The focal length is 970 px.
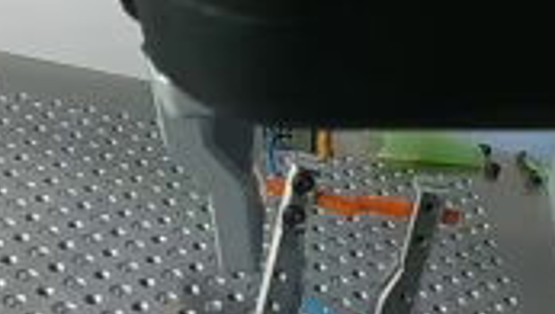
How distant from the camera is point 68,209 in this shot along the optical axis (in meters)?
0.488

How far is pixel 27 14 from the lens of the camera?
111.6 cm

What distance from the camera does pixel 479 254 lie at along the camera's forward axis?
52.7cm

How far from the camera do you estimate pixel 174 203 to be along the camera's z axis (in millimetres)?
514

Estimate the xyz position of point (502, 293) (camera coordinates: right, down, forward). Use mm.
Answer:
(116, 70, 494)

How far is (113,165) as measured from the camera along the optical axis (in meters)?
0.542

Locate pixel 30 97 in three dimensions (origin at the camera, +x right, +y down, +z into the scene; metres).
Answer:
(-0.148, -0.035, 0.601)

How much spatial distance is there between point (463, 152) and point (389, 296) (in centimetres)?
47.9

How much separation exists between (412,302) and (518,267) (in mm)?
350

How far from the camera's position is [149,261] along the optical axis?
46.1cm

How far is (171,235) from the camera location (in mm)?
483

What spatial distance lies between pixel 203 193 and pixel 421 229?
35.2 cm

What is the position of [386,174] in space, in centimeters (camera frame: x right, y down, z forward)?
(6.8, 1.1, 60.2)

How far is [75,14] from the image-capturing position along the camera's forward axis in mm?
1116

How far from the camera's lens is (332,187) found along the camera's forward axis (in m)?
0.568
